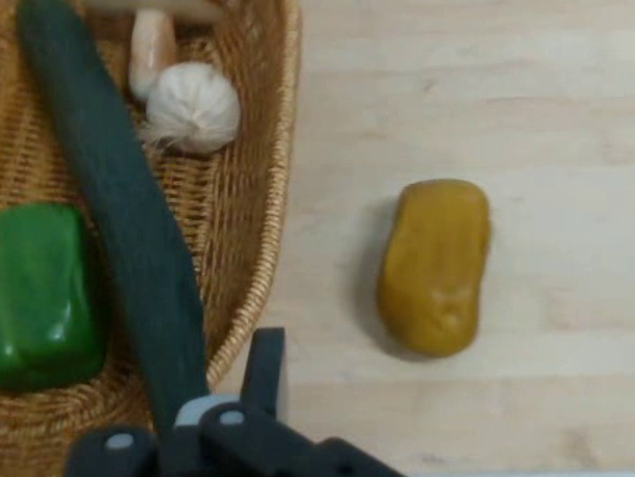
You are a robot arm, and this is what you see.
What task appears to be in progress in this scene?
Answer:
A gripper appears to be moving vegetables into or out of a wicker basket.
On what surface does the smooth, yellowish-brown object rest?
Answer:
On the pale wooden surface
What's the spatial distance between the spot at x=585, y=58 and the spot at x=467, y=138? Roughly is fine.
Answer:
9 cm
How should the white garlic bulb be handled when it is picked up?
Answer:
Gently, without crushing it
